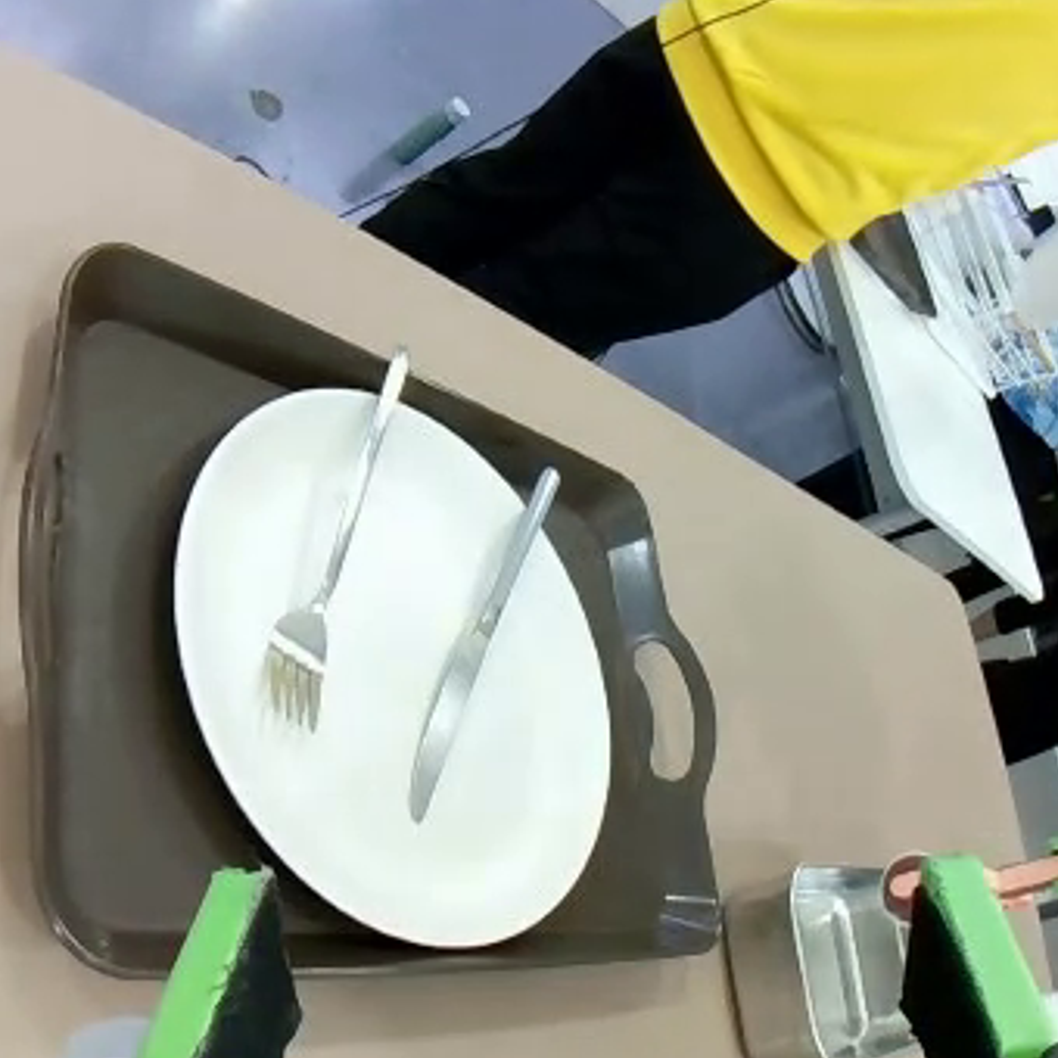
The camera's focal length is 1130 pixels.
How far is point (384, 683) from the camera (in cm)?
48.7
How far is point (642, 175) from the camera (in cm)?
116.1
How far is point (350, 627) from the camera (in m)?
0.481
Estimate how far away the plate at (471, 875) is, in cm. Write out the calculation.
Actual size: about 25.2 cm
Opposite edges: (261, 408), (522, 931)
Size in the image = sqrt((522 - 261)^2 + (931 - 408)^2) = 585 px
Depth = focal length * actual size / size in the image = 1130 * 25.2 / 585 = 48.7 cm
